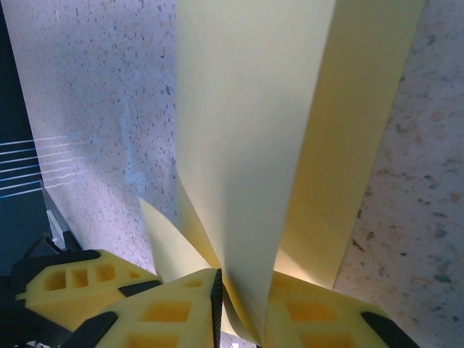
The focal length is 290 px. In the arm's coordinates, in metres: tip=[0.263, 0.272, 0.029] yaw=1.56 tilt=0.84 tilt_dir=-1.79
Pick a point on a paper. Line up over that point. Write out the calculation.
Paper: at (246, 145)
Spot straight below the gripper: (237, 282)
Error right in the image: about -0.009 m (measured in the arm's xy plane; from this camera angle, the point appears right of the landing spot)
Error up in the image: about 0.043 m
Image right, in the arm's axes = (cos(yaw), sin(yaw)) = (cos(1.56), sin(1.56)) = (0.011, 1.000)
Image up, in the arm's axes = (-sin(yaw), cos(yaw)) = (-1.000, 0.011)
Move = error right * image right + error up * image up = -0.009 * (0.011, 1.000) + 0.043 * (-1.000, 0.011) = (-0.043, -0.009) m
Goal = tip + move = (0.263, 0.272) + (-0.043, -0.009) = (0.220, 0.263) m
Length of the move = sqrt((-0.043)^2 + (-0.009)^2) = 0.044 m
Already lined up (within 0.02 m)? 0.044 >= 0.02, so no
